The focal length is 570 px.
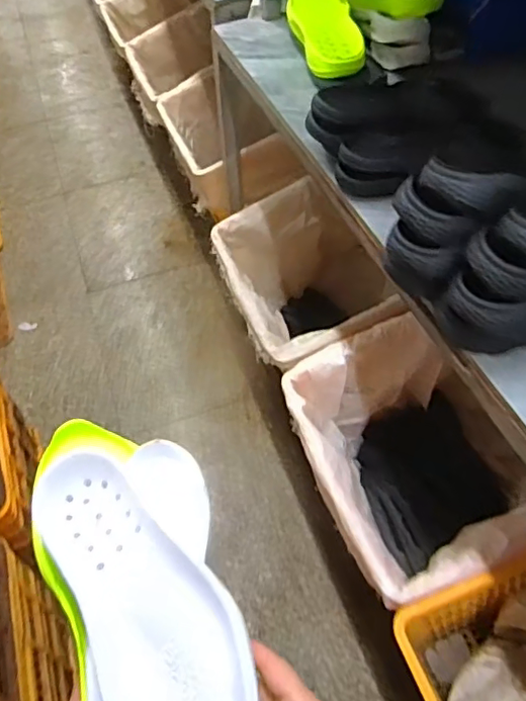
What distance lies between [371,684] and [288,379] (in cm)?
71.4

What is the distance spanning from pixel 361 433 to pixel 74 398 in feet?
2.93

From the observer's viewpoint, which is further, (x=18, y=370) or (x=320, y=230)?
(x=18, y=370)

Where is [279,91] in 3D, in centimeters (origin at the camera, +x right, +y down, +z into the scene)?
(2.6, -45.4, 99.8)

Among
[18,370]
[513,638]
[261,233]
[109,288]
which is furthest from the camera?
[109,288]

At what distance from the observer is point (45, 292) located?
205.4cm

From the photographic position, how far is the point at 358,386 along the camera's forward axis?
1235 mm

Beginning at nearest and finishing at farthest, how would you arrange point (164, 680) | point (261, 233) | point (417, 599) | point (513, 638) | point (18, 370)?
point (164, 680), point (417, 599), point (513, 638), point (261, 233), point (18, 370)

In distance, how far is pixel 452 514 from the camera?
52.43 inches

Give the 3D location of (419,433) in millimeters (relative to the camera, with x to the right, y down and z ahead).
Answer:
(357, 191, 1369)

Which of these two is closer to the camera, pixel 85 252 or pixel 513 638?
pixel 513 638

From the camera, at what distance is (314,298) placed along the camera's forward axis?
1.70 m

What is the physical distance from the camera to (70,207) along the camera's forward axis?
237.2 cm

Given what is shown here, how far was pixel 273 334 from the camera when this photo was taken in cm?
122.7

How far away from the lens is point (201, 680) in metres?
0.33

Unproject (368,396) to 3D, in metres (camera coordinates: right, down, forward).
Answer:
(0.221, 0.096, 1.251)

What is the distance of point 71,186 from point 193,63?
751 mm

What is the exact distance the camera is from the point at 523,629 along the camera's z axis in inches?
40.37

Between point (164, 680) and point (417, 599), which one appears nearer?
point (164, 680)

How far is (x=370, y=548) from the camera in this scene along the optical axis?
959 millimetres

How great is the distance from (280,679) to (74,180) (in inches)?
98.60

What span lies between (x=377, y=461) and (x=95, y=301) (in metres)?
1.15

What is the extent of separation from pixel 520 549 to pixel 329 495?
0.31 m
